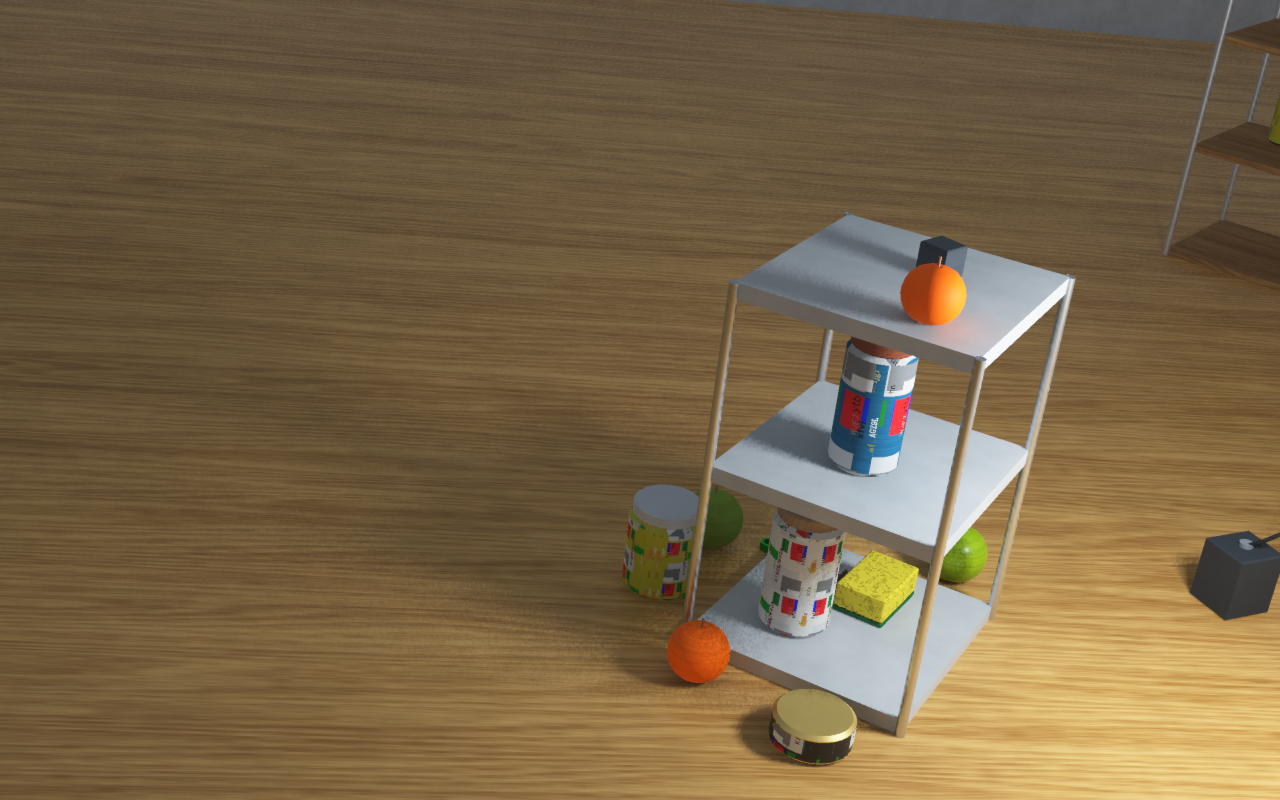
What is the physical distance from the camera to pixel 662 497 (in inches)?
72.96

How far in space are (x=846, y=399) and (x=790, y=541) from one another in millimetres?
168

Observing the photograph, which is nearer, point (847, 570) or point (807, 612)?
point (807, 612)

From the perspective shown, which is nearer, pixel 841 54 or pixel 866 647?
pixel 866 647

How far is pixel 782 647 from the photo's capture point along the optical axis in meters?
1.772

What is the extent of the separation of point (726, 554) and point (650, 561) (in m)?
0.160

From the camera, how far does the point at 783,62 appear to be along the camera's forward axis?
162.48 inches

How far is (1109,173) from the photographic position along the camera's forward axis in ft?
11.678

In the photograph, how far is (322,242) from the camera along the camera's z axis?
272.2 centimetres

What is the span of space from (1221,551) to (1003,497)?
311 mm

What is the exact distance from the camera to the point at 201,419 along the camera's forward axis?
2.130 meters

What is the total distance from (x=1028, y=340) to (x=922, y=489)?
1044 millimetres

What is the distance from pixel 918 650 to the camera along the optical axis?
1.633 metres

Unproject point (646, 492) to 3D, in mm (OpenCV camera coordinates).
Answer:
(7, 104, 1860)

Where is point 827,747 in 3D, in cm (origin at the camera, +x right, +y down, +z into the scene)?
(18.2, 33.8, 161.3)

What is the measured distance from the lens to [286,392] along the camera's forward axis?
7.297ft

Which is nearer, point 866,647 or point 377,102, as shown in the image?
point 866,647
